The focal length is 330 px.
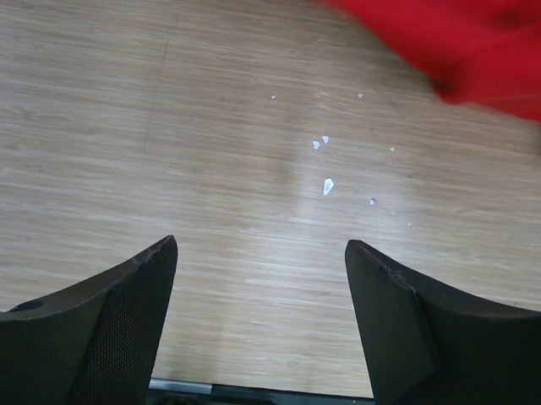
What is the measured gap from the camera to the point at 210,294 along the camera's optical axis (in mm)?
332

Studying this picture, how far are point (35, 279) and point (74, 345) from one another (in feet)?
1.046

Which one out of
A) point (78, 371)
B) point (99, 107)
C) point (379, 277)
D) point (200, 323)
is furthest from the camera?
point (200, 323)

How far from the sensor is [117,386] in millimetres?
89

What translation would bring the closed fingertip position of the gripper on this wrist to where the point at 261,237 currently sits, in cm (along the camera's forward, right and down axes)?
(17.6, -0.6, 1.4)

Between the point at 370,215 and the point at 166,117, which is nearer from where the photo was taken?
the point at 166,117

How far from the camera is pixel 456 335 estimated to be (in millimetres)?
65

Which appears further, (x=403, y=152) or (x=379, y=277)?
(x=403, y=152)

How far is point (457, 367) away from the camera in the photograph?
65 mm

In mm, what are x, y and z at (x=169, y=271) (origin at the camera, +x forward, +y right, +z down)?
(136, -42, 27)

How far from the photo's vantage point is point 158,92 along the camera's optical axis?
11.84 inches

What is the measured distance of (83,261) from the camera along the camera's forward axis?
1.053 feet

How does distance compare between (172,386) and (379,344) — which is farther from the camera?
(172,386)

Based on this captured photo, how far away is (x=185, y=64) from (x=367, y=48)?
0.167 m

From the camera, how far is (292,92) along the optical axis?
306 millimetres

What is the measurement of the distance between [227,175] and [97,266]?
15.6 centimetres

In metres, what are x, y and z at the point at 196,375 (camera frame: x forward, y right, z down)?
(0.345, -0.078, 0.180)

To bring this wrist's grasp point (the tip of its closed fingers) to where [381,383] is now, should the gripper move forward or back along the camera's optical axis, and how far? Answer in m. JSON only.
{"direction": "back", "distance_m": 0.043}

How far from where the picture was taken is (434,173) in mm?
324

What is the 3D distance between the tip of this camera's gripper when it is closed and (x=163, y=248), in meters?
0.043

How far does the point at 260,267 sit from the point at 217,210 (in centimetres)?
7.1

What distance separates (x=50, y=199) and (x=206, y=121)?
0.542 feet

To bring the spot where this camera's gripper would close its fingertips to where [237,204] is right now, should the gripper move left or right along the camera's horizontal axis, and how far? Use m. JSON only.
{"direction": "left", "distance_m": 0.030}

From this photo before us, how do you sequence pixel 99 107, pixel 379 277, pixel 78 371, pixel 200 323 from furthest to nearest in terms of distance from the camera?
pixel 200 323 > pixel 99 107 > pixel 379 277 > pixel 78 371

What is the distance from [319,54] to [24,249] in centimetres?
33.4

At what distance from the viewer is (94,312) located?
7.6cm

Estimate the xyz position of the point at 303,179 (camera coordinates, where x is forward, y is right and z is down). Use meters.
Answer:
(0.319, 0.031, -0.024)
